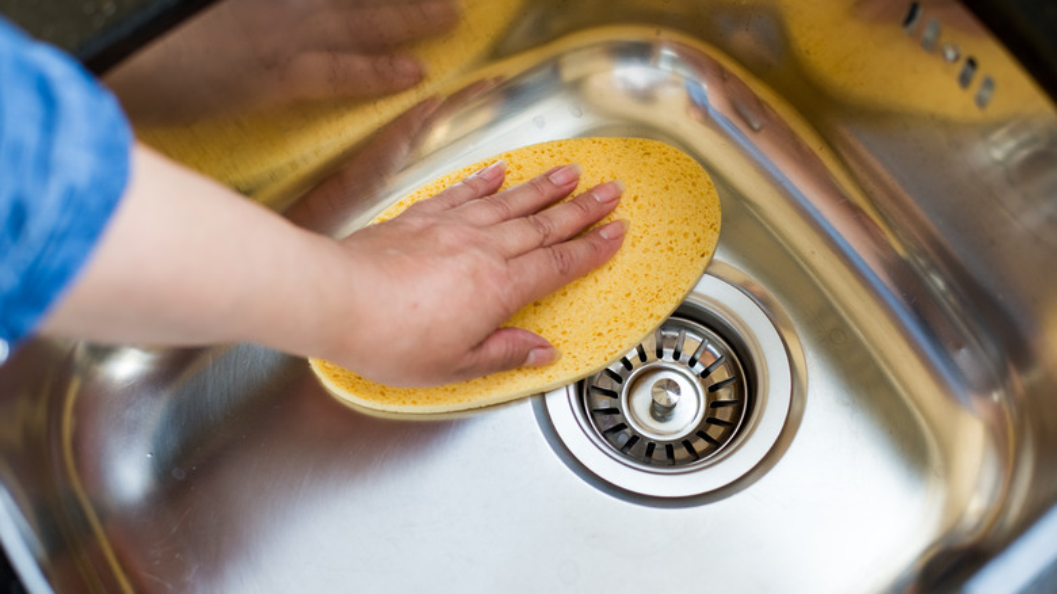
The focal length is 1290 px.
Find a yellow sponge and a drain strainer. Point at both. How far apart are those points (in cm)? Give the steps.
Yellow sponge: pixel (594, 297), depth ≈ 55.7 cm
Drain strainer: pixel (682, 402), depth ≈ 55.9 cm
Gap in the image plane ≈ 5.9 cm
Depth gap = 55.9 - 55.7 = 0.2 cm
Distance = sqrt(gap in the image plane^2 + depth gap^2) = sqrt(5.9^2 + 0.2^2) = 5.9 cm
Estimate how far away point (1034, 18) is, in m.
0.439
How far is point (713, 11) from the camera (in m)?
0.567
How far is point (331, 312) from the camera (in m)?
0.444
